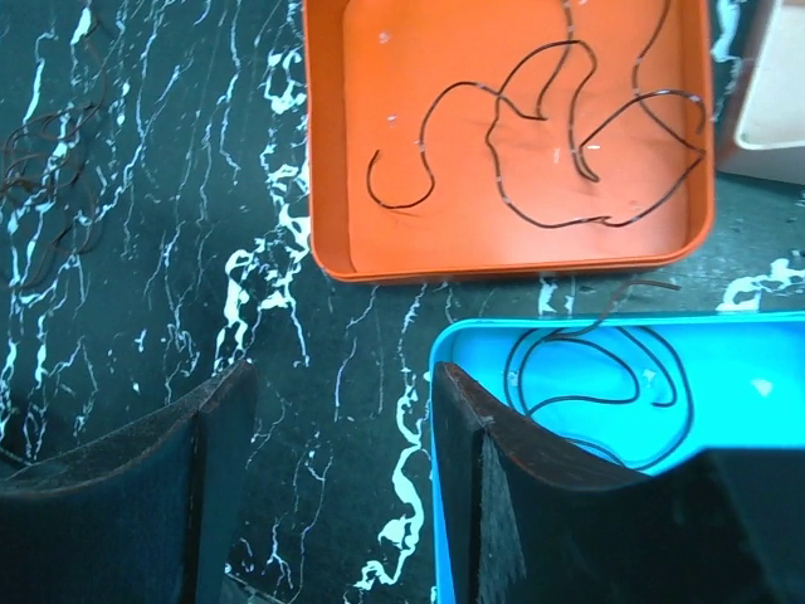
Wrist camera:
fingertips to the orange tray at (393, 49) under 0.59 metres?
Yep
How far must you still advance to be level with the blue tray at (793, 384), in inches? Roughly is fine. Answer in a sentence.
In the pointing direction, the distance still to close between the jaws and the blue tray at (793, 384) is 2 inches.
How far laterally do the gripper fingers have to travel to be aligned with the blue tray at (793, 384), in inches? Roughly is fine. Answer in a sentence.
Measured sideways from the fingers, the position of the blue tray at (793, 384) is 8 inches to the right.
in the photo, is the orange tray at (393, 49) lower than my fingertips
Nope.
